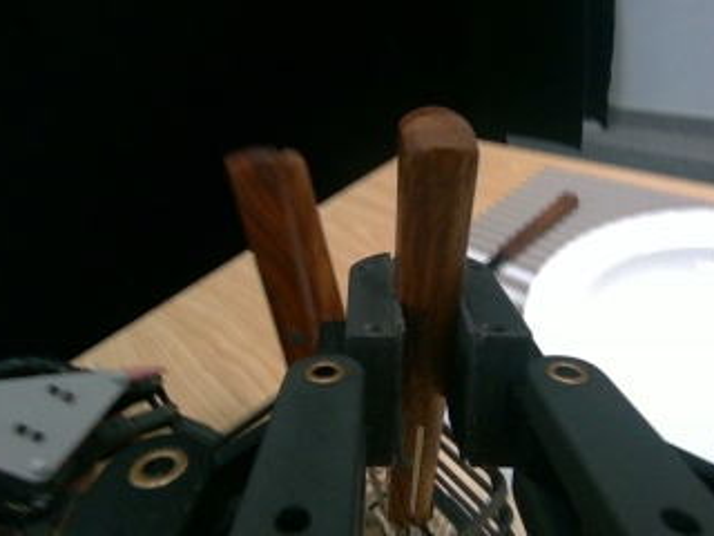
<question>what is distance of the wooden handle located at <436, 228> to the camera
(A) 7.6cm (B) 26.3cm (C) 17.4cm (D) 11.5cm</question>
<answer>A</answer>
<question>Who's farther from the camera here, pixel <567, 150> or pixel <213, 374>?
(A) pixel <213, 374> (B) pixel <567, 150></question>
<answer>B</answer>
<question>The wooden handle located at <436, 228> is how far from pixel <23, 425>?
(A) 22.5cm (B) 32.9cm (C) 48.1cm</question>
<answer>A</answer>
<question>Pixel <163, 420> and pixel <567, 150>: distance?
(A) 166.0cm (B) 341.2cm</question>
<answer>A</answer>
<question>Tell me: pixel <367, 204> or pixel <630, 39>, which is nearer the camera?
(A) pixel <367, 204> (B) pixel <630, 39></question>
<answer>A</answer>
<question>the depth at pixel <23, 425>?
(A) 34.9cm (B) 21.7cm (C) 13.5cm</question>
<answer>B</answer>
